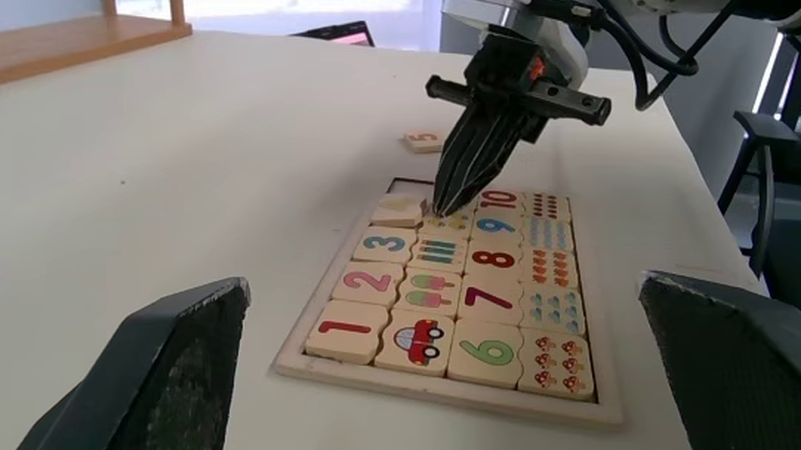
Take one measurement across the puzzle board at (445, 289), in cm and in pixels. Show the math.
Real size: about 13.1 cm
Edges: (326, 269), (603, 316)
Apparent size = sqrt((603 - 326)^2 + (316 - 269)^2) = 281 px
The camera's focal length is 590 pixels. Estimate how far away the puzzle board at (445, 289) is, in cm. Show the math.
Depth = focal length * real size / apparent size = 590 * 13.1 / 281 = 27.5 cm
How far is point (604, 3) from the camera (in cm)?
32.0
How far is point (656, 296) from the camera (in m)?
0.097
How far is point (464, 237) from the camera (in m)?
0.316
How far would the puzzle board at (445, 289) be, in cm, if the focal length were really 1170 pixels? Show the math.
Depth = focal length * real size / apparent size = 1170 * 13.1 / 281 = 54.5 cm
